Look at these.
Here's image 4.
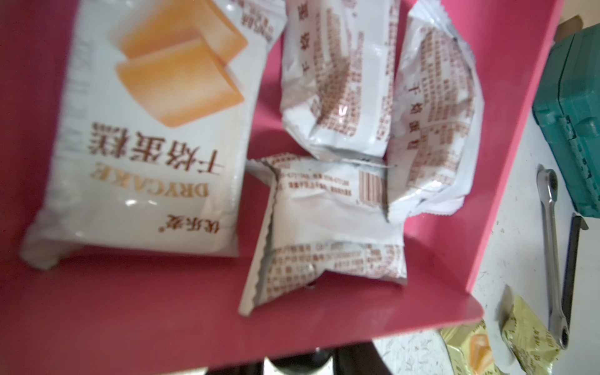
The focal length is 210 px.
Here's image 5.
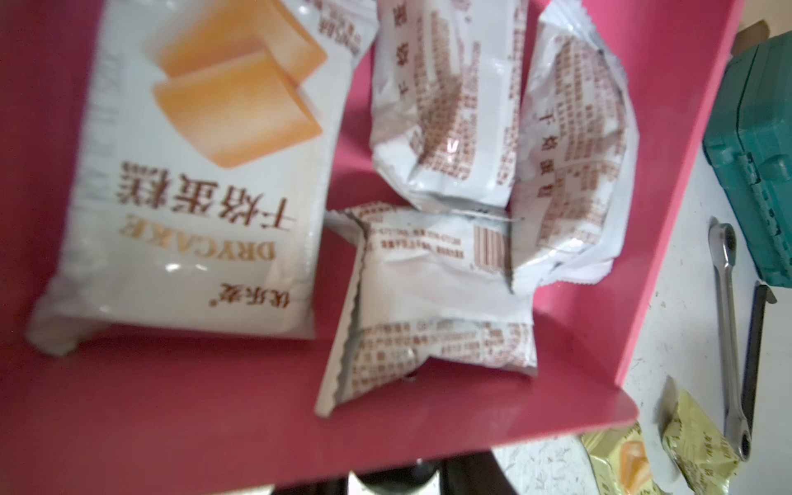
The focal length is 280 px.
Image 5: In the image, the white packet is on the left.
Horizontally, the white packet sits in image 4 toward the left.
